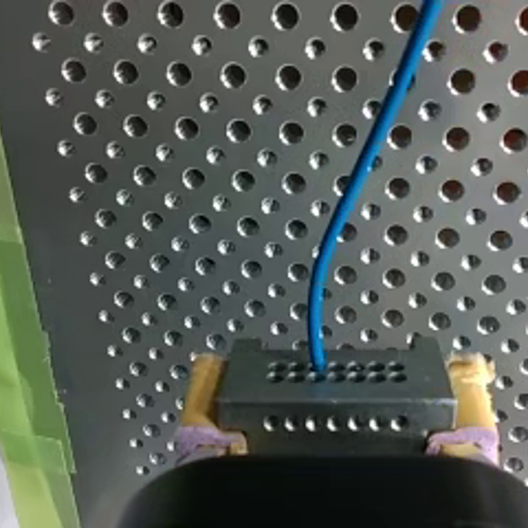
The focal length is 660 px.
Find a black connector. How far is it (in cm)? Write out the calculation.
Position in the image: (335, 410)
Opposite edges: (216, 397), (454, 397)
Span in pixels = 454 - 216 = 238 px
Actual span ≈ 4.1 cm
Distance from the camera = focal length · actual span / span in pixels = 660 · 4.1 / 238 = 11.4 cm
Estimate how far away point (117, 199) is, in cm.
27.0
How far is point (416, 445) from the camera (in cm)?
11.5
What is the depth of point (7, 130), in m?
0.261
